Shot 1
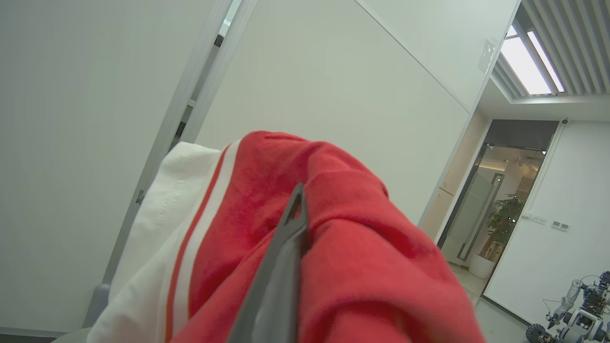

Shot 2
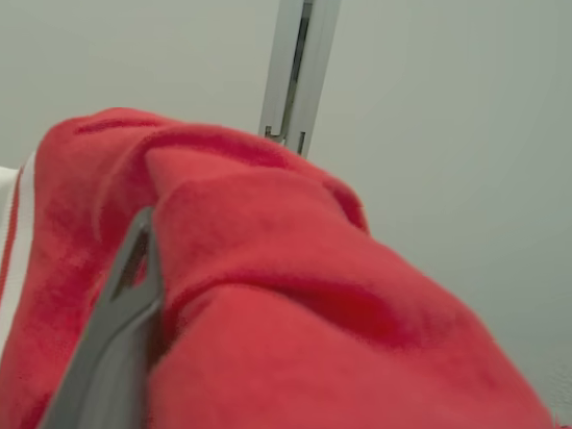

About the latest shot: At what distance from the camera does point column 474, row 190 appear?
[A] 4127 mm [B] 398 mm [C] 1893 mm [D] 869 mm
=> D
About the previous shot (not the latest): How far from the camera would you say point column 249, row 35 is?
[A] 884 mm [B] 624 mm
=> B
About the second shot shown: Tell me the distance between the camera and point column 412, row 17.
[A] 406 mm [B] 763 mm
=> B
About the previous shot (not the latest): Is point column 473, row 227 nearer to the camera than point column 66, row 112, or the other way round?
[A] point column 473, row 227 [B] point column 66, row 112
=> B
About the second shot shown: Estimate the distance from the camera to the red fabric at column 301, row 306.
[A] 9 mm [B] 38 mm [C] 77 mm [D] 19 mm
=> C
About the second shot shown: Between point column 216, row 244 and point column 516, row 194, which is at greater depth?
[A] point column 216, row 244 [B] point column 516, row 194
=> B
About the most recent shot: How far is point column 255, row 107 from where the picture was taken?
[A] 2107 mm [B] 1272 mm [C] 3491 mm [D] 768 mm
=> D
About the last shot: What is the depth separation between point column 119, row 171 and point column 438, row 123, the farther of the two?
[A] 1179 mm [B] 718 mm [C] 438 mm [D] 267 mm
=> B
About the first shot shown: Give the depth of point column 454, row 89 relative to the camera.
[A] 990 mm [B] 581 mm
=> A
